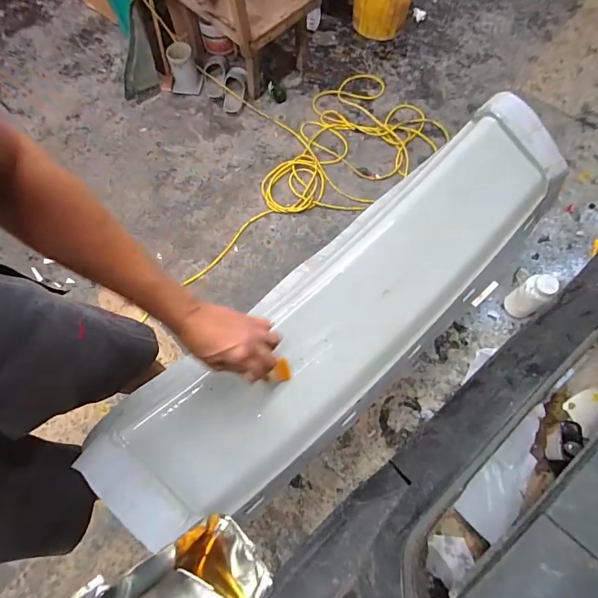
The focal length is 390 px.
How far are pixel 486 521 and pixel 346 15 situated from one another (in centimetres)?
228.5

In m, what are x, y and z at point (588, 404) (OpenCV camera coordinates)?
(0.883, 0.322, 1.194)

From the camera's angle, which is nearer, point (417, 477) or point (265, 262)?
point (417, 477)

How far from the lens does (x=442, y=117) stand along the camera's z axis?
5.593ft

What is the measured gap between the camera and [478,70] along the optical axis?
1762 millimetres

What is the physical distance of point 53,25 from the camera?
77.25 inches

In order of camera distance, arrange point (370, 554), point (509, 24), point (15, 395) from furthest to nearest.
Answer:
point (509, 24), point (370, 554), point (15, 395)

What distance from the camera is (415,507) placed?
0.77 metres

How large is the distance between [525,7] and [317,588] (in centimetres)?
263.2

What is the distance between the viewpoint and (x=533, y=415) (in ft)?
3.92

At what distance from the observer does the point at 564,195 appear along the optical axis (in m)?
1.52

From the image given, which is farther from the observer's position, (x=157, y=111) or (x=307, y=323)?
(x=157, y=111)

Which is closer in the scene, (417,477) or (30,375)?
(30,375)

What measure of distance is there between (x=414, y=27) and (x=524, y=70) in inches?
21.88

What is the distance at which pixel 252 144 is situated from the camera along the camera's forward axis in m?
1.65

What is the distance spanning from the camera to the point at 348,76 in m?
1.79

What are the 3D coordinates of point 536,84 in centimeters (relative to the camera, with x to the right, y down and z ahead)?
(107.4, -97.1, 176.8)

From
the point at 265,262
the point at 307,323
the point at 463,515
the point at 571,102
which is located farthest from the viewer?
the point at 571,102

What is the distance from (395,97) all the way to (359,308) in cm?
141.3

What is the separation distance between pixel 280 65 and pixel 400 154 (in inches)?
31.32

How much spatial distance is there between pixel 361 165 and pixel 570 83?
1044 mm

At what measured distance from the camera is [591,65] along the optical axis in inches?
68.17

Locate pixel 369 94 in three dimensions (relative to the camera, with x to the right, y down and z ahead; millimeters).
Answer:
(314, -907, 1733)
